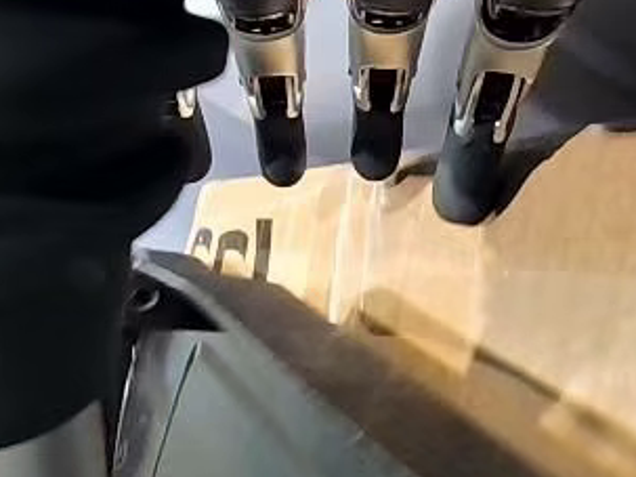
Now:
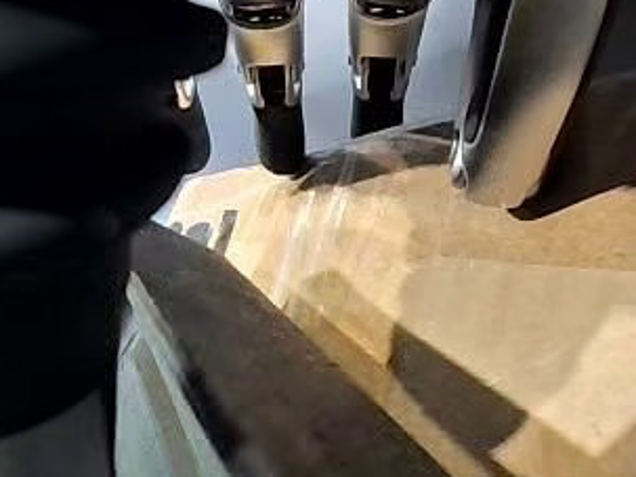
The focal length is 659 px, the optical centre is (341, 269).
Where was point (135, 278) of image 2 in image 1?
[266, 352]
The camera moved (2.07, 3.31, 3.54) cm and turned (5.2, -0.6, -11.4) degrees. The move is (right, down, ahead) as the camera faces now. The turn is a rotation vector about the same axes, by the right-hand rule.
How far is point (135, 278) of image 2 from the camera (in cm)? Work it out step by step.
In image 1: (266, 352)
Lens distortion: small
Without the rotation = (266, 352) rotated by (-5.2, 0.6, 11.4) degrees = (251, 397)
Shift in y = 397 - 278 = 119 px
Pixels from centre = 397 - 269 = 128 px
Depth = (focal length * move down - pixels from centre * move ahead) / shift = (659 * 3.31 - 128 * 3.54) / 119 = (2181.29 - 453.12) / 119 = 1728.17 / 119 = 14.5 cm
